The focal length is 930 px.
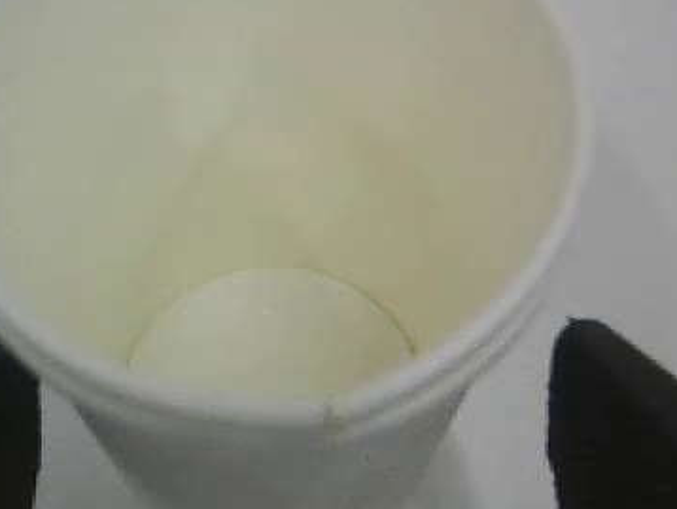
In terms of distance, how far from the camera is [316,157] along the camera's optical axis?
6.05 inches

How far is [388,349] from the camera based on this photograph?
0.566ft

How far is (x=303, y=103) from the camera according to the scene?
14.4 centimetres

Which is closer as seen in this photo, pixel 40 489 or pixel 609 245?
pixel 40 489

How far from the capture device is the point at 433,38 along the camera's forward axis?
0.122m

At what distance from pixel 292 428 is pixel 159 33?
0.220ft

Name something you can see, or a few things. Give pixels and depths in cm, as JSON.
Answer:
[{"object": "white paper cup", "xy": [261, 294], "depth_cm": 17.7}]

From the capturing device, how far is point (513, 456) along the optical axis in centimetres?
16.7

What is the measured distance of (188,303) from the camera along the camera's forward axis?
175 mm

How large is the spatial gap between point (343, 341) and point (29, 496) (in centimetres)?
6.9

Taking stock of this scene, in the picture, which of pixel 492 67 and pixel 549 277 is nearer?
pixel 492 67

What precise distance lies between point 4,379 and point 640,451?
68 mm

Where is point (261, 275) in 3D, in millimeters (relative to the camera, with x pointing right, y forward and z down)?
(-15, 179, 4)

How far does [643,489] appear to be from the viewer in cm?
9.8

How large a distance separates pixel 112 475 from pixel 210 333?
0.029 meters

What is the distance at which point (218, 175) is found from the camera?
0.154 m

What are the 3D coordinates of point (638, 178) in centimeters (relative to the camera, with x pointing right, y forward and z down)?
(6.3, 20.2, -1.6)

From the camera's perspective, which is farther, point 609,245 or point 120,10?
point 609,245
